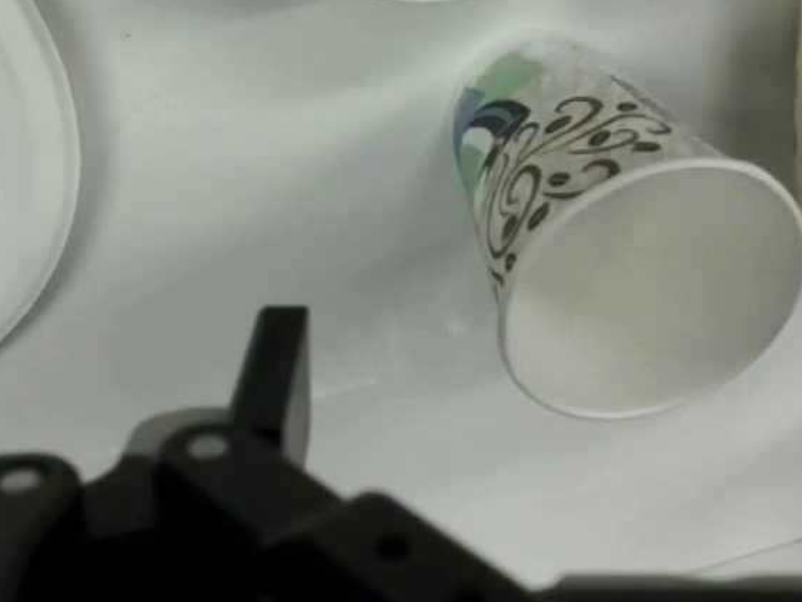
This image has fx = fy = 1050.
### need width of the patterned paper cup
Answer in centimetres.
A grasp on the patterned paper cup requires a jaw opening of about 7.9 centimeters.

